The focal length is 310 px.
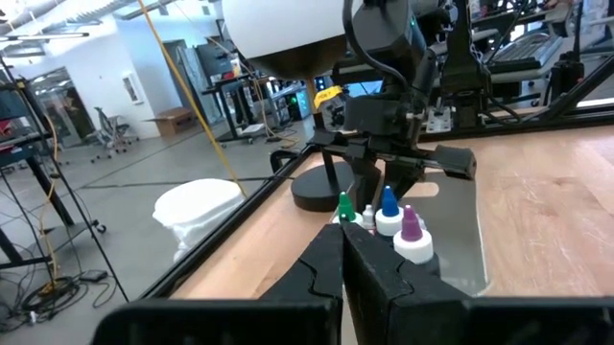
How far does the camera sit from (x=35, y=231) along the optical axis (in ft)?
9.181

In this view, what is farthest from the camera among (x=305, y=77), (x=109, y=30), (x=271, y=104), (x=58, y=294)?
(x=109, y=30)

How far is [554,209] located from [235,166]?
3.463 m

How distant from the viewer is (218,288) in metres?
0.387

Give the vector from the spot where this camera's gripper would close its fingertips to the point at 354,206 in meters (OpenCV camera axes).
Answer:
(0.043, 0.017, 0.258)

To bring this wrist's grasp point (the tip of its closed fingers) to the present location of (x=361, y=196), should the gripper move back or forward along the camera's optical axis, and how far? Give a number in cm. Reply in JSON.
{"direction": "forward", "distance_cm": 24.2}

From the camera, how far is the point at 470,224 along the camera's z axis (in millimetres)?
386

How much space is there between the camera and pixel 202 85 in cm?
507.8

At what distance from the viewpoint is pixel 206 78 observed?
4846 millimetres

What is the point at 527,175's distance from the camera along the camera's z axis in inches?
18.18

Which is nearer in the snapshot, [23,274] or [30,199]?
[23,274]

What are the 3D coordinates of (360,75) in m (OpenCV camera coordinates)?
(0.197, -0.389, 1.199)

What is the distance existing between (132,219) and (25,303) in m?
0.999

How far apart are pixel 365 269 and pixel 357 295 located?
1.2 cm

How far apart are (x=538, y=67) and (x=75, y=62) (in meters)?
6.809

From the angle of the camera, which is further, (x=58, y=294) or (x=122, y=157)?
(x=122, y=157)

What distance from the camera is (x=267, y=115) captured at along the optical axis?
16.096 feet

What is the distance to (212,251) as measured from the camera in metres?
0.466

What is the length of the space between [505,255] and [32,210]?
4154 mm

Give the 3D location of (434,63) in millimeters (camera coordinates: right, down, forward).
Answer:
(137, -124, 340)

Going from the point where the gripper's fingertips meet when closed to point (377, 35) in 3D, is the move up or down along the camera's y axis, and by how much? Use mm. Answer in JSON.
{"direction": "up", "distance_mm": 146}

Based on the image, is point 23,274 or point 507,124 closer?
point 507,124

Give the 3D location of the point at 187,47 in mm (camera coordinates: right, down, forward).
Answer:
(-1981, -2091, 5022)

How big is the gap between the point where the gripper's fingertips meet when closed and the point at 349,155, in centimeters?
25.0

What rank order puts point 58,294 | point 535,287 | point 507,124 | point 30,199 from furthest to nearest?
point 30,199 → point 58,294 → point 507,124 → point 535,287

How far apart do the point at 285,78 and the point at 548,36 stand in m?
1.059

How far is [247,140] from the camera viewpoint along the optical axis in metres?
4.611
